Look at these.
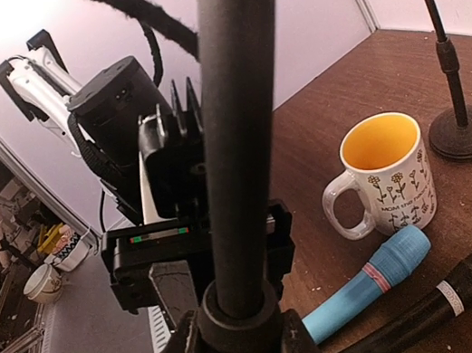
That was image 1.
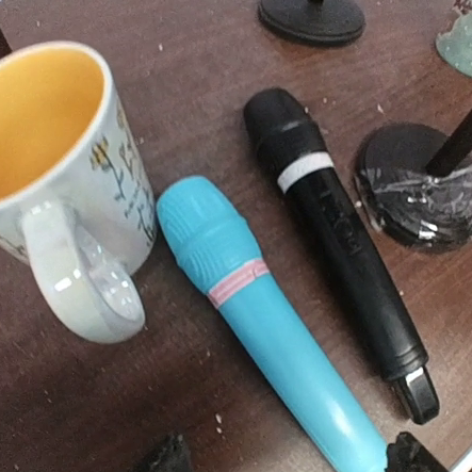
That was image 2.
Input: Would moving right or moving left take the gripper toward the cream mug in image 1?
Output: right
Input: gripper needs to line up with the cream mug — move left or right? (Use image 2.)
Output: left
